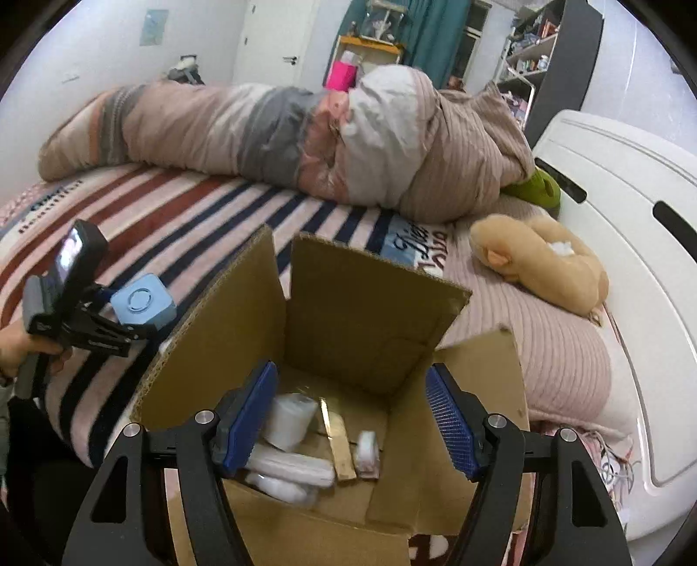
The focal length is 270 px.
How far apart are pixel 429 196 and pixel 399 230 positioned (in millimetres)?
106

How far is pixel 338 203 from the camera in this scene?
608mm

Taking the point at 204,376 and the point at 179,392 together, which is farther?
the point at 204,376

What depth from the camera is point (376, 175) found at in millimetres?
512

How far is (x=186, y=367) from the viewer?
0.11 m

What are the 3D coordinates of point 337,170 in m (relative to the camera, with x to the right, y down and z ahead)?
(-0.024, -0.274, 0.535)

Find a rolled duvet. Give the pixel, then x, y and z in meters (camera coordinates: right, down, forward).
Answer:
(305, 139), at (-0.092, -0.339, 0.503)

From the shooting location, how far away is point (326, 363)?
0.27 meters

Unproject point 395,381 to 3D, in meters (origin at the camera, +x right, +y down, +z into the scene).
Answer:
(0.048, 0.087, 0.266)

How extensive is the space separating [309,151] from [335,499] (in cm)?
60.3

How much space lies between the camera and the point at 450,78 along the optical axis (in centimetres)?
188.7

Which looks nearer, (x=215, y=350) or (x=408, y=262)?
(x=215, y=350)

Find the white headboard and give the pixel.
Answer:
(619, 209)

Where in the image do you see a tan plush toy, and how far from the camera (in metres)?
[540,261], 0.349 metres

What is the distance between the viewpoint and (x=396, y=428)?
23.4 cm

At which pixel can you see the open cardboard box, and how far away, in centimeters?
(370, 305), 20.4 centimeters

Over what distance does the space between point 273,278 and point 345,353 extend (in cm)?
10.1

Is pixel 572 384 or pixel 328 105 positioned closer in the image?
pixel 572 384

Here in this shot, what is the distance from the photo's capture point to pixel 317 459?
0.20 meters

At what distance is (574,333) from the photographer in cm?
29.6

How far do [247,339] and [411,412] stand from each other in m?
0.15
